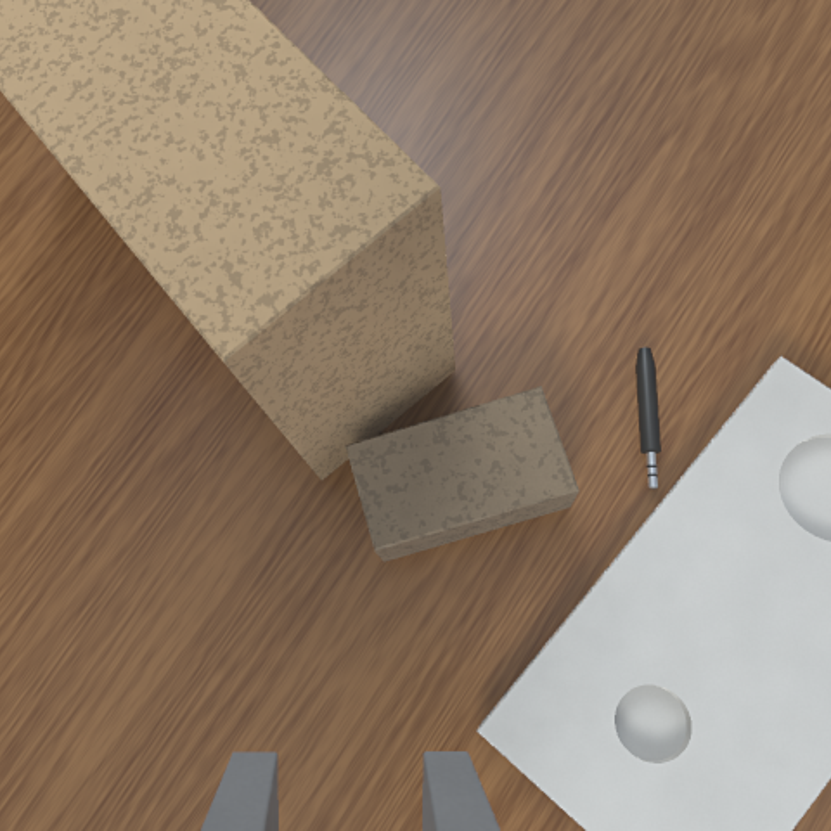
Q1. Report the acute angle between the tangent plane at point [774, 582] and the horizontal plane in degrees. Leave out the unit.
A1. 0

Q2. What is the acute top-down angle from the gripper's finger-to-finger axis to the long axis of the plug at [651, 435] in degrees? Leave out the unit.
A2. 88

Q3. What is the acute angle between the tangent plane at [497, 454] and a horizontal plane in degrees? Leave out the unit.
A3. 0

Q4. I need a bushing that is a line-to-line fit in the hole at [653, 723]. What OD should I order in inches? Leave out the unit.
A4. 1

